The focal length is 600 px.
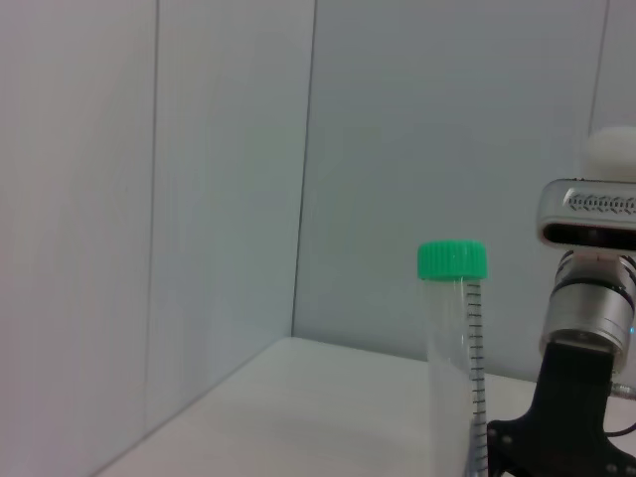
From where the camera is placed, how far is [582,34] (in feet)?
2.52

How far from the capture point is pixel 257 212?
779 millimetres

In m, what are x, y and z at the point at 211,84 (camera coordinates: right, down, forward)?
(-0.103, -0.161, 0.625)

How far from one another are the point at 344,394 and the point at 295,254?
252mm

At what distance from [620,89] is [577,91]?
49 millimetres

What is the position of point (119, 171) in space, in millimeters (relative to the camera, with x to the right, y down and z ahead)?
(-161, -59, 511)

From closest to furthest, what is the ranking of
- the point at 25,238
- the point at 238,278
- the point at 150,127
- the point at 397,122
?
1. the point at 25,238
2. the point at 150,127
3. the point at 238,278
4. the point at 397,122

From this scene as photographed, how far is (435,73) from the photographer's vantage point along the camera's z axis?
0.83 meters

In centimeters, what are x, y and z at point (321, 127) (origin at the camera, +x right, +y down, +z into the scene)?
(1.5, -16.8, 89.3)

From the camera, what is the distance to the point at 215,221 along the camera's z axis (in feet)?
2.22

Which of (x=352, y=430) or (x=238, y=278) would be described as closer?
(x=352, y=430)

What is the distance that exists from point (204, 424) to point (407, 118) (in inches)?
19.23

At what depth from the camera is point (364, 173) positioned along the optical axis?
883mm

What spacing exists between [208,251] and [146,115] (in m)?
0.19

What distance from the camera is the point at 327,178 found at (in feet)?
2.96

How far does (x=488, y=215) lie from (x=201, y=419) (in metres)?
0.47

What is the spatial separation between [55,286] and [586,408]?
389 mm

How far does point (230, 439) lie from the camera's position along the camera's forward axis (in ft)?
2.04

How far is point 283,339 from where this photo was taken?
926 mm

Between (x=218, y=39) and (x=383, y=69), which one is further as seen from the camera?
(x=383, y=69)

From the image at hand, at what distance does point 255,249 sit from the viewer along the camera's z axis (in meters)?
0.79

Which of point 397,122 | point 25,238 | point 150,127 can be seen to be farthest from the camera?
point 397,122
